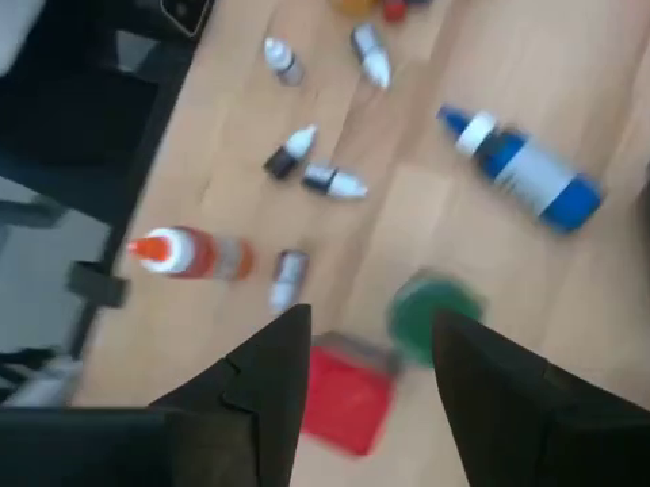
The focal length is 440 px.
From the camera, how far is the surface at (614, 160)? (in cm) ~28.7 centimetres
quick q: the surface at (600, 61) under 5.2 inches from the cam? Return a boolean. false
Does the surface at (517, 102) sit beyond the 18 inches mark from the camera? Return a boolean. false
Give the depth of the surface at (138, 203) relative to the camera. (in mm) ~381 millimetres
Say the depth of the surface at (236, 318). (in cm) ~34.8 centimetres
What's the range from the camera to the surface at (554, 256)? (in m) ~0.292 metres
